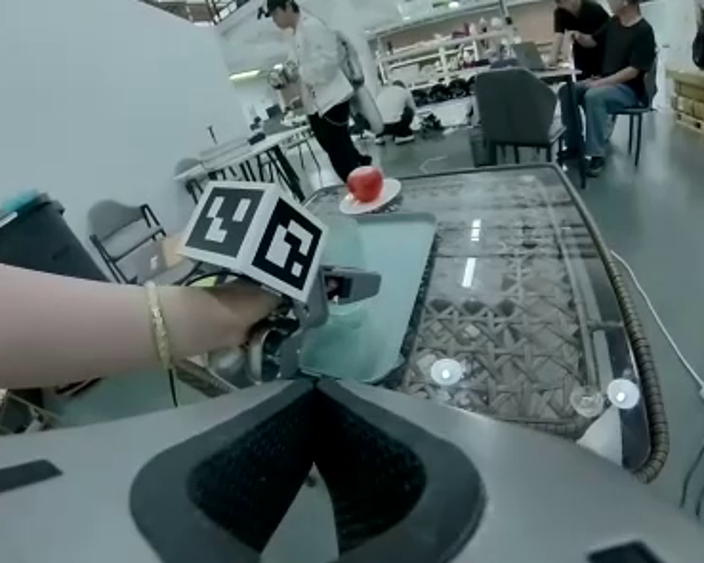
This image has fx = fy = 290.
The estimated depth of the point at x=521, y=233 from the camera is 0.42 meters.
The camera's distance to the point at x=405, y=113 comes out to 3.17 meters.
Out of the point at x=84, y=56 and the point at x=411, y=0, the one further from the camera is the point at x=411, y=0.
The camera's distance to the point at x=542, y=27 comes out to 2.69 meters.
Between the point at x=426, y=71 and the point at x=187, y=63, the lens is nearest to the point at x=187, y=63.
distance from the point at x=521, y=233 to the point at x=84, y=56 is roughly 2.82 meters
